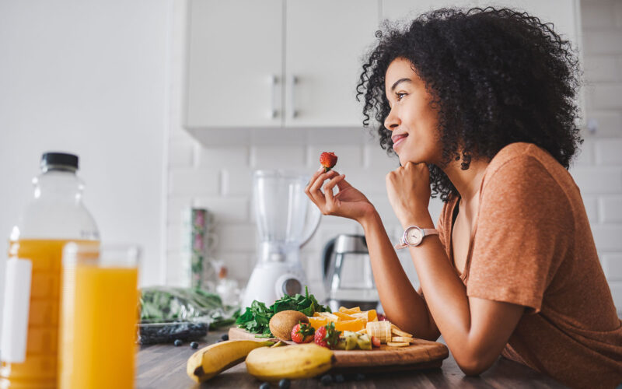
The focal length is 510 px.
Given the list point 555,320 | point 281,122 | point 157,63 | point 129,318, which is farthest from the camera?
point 157,63

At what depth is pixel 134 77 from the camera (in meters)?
2.57

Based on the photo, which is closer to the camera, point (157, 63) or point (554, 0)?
point (554, 0)

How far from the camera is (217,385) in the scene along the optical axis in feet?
2.38

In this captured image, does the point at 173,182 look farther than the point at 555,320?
Yes

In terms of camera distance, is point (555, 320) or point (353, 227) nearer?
point (555, 320)

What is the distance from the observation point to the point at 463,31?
117 cm

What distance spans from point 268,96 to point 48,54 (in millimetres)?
1239

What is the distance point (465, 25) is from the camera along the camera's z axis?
118cm

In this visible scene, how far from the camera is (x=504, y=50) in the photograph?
43.8 inches

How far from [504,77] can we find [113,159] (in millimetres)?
2000

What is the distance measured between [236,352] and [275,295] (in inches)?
25.0

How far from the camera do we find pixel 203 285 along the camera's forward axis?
240 cm

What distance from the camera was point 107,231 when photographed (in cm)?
248

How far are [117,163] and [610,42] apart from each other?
8.10 feet

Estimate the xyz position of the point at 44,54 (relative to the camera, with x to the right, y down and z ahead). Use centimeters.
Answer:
(-134, -71, 259)

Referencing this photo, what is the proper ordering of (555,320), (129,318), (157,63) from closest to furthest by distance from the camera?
(129,318) < (555,320) < (157,63)

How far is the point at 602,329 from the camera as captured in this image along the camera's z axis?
0.96 m

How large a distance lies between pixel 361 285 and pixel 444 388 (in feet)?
5.39

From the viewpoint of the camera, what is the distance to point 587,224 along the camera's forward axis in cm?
92

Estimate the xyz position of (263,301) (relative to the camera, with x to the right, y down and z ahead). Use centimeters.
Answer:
(-13, 30, 142)

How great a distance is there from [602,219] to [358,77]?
136 cm

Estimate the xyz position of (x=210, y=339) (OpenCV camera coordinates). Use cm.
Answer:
(-24, 35, 125)
